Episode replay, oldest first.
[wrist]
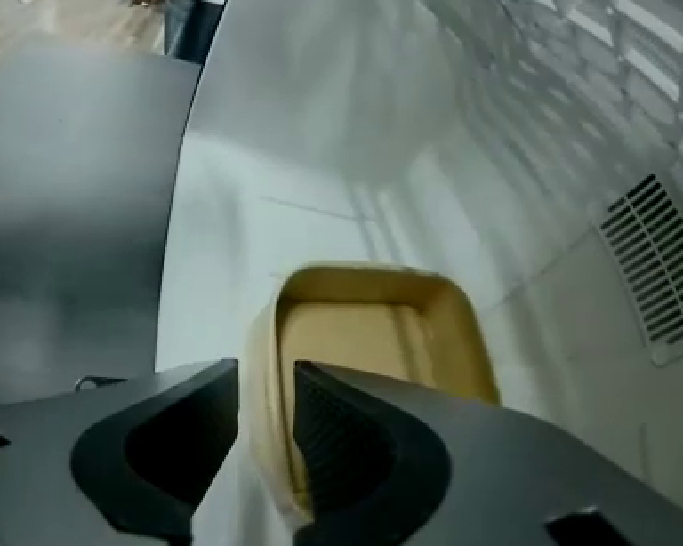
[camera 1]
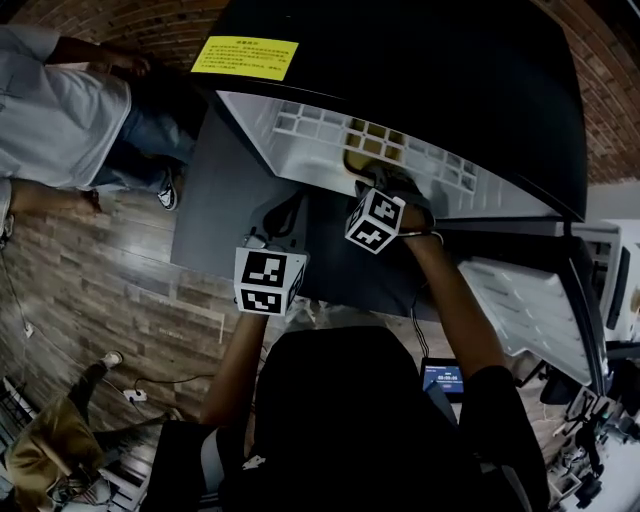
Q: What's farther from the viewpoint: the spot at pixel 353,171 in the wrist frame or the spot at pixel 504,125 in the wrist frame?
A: spot at pixel 353,171 in the wrist frame
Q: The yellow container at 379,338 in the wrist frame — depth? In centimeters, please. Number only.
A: 17.3
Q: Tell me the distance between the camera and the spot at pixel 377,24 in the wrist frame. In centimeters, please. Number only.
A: 12.9
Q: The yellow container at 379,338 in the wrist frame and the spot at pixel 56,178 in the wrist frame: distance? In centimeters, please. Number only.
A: 28.2
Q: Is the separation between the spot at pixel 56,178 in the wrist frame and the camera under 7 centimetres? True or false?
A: false
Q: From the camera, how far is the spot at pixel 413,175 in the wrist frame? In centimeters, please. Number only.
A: 25.9
